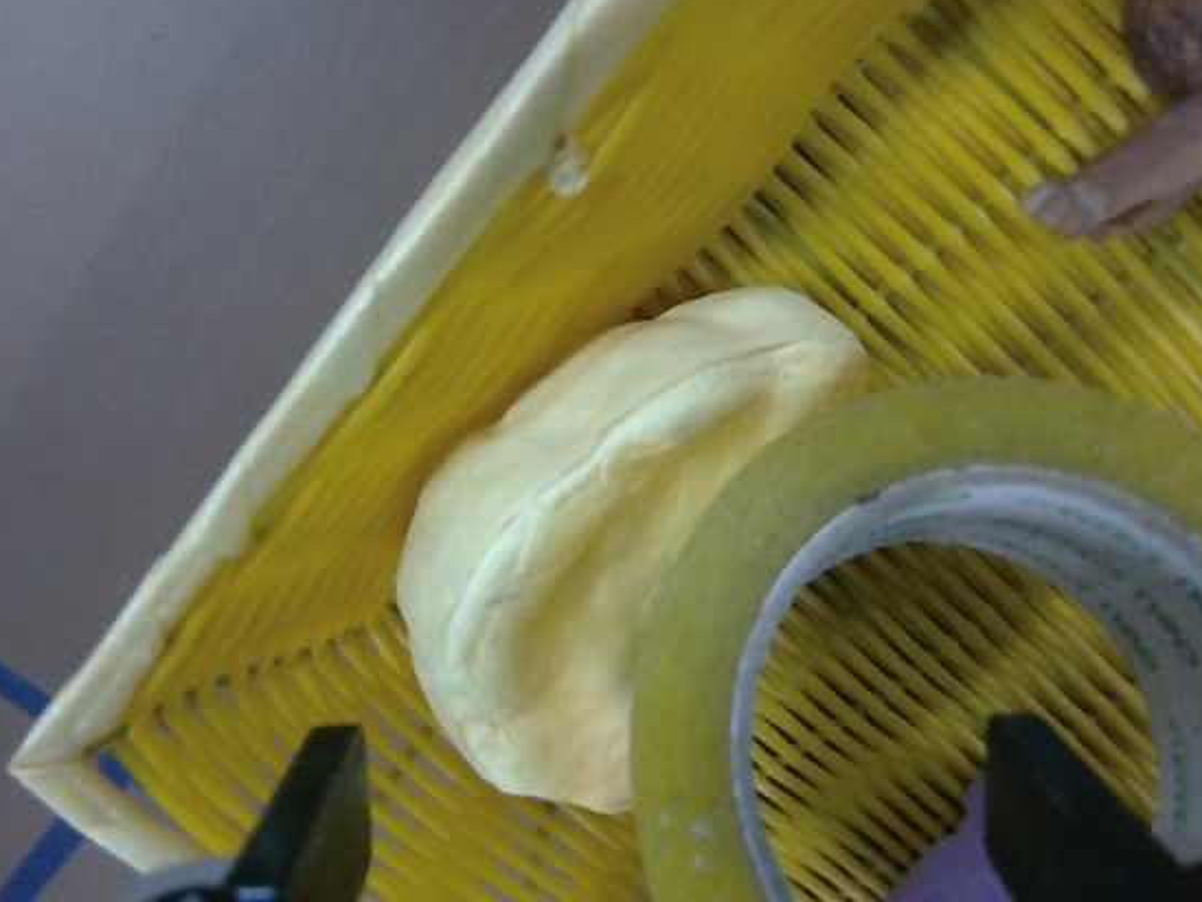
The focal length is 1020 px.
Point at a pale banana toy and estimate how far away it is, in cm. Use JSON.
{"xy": [591, 551], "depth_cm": 16.6}
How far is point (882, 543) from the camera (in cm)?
17.9
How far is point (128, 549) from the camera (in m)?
0.246
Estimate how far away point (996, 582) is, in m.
0.209
